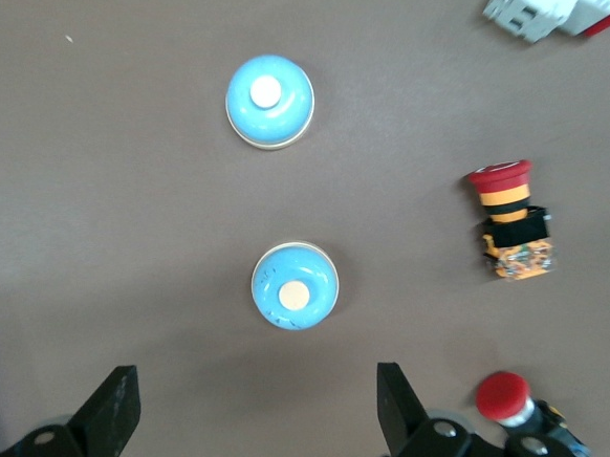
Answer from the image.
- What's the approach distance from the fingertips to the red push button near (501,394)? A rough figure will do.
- Roughly 11 cm ahead of the tips.
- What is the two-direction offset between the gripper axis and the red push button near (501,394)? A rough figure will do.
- Go 16 cm right and 7 cm down.
